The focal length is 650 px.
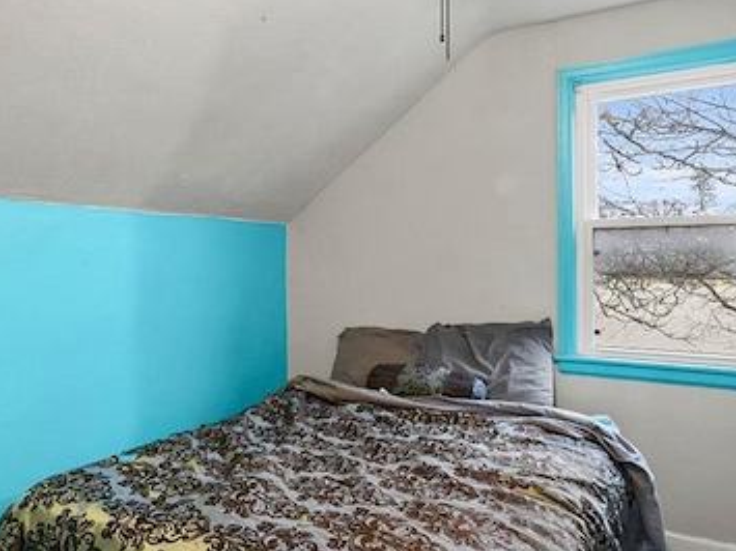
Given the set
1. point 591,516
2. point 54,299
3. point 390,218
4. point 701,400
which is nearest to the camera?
point 591,516

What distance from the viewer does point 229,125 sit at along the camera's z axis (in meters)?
2.49

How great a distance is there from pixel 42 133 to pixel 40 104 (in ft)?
0.40

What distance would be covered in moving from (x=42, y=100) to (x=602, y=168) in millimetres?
2299

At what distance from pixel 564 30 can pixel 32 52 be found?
7.27 feet

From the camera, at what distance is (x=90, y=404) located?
231cm

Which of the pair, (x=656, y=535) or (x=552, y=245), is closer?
(x=656, y=535)

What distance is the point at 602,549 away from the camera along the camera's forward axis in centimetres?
174

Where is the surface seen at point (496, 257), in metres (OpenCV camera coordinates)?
(0.57, -0.07, 3.10)

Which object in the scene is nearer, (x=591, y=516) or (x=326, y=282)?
(x=591, y=516)

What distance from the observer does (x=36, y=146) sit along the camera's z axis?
1939 mm

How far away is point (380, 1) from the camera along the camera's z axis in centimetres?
242

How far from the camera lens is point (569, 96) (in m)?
2.99

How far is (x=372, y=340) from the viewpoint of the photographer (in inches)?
123

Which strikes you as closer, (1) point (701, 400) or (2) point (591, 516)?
(2) point (591, 516)

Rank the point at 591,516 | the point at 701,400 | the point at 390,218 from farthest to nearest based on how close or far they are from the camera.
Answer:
1. the point at 390,218
2. the point at 701,400
3. the point at 591,516

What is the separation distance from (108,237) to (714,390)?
96.3 inches

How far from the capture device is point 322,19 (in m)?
2.32

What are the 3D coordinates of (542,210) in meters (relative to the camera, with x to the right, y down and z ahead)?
(0.74, -0.28, 3.01)

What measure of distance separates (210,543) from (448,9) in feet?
7.21

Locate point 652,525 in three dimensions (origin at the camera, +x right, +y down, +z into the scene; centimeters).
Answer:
(93, 84, 227)

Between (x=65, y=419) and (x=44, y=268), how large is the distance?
555mm

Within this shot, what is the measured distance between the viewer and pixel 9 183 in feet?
6.50
